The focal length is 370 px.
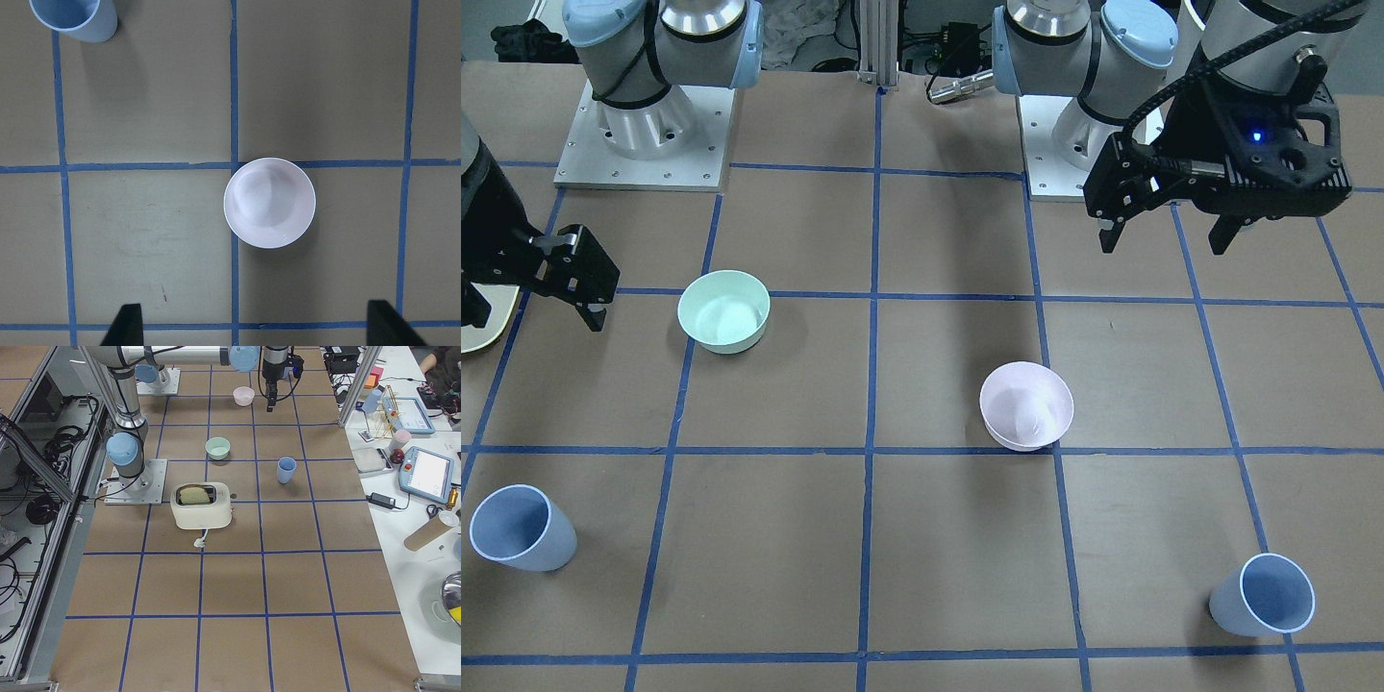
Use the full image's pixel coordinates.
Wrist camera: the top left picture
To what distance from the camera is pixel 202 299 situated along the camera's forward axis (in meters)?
0.533

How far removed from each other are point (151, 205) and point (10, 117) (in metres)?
0.229

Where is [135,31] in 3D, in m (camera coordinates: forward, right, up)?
(0.495, -0.128, 0.189)

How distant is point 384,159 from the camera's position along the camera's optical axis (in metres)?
0.516

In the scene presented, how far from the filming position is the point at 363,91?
50.6cm

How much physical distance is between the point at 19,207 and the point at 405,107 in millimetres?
557

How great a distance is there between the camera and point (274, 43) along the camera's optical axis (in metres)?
0.498

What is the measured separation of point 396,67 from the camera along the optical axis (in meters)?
0.503

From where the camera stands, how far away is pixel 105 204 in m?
0.517

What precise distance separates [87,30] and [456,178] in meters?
0.517

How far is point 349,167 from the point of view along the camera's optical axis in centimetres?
51.6

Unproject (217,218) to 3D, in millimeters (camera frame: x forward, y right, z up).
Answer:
(521, -18, -65)

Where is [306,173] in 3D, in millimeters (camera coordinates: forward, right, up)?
(516, 106, -1)

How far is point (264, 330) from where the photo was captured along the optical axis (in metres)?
0.539

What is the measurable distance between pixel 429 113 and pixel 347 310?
302 mm

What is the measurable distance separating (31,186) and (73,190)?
0.060 metres

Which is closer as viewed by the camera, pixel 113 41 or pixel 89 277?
pixel 113 41

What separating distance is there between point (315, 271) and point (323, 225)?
6.9cm

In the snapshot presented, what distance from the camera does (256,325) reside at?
0.538 metres
